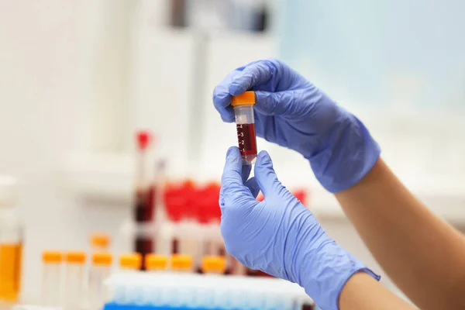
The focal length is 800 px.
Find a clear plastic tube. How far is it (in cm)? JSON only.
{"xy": [246, 125], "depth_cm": 62.9}
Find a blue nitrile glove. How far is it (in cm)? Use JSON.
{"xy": [301, 121], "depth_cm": 70.7}
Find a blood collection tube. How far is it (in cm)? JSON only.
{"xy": [142, 199], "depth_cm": 82.8}
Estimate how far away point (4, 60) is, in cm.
100.6
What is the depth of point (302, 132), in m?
0.721
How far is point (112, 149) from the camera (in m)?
1.109
